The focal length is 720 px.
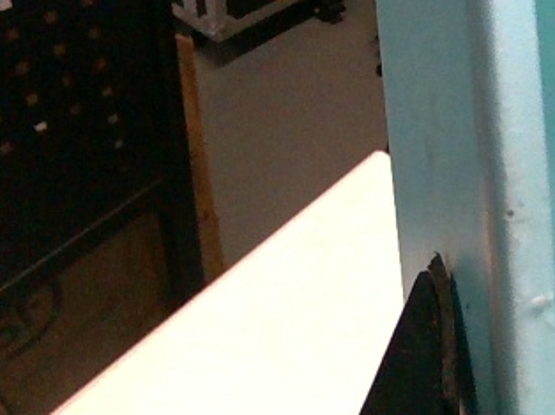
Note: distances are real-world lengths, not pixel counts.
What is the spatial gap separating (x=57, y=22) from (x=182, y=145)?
0.214 metres

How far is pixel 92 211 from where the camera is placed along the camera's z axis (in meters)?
0.771

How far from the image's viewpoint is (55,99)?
2.293 ft

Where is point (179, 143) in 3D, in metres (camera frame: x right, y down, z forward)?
(-0.109, -0.073, 0.835)

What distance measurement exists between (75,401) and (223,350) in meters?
0.103

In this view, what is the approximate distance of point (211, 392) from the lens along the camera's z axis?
50.6 cm

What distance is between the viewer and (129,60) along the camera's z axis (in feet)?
2.433

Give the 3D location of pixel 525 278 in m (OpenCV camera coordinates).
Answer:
(0.021, 0.006, 0.059)

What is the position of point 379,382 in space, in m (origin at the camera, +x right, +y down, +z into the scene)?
(0.011, 0.019, 0.079)

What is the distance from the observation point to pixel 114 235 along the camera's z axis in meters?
0.808

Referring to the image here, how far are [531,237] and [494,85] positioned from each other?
0.013 meters

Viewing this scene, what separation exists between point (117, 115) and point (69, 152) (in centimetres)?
6.3

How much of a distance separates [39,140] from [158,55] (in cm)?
14.9

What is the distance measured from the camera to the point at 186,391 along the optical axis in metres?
0.512

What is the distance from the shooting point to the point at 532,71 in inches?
2.25

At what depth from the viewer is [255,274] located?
0.626 meters

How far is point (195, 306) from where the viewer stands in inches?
23.74
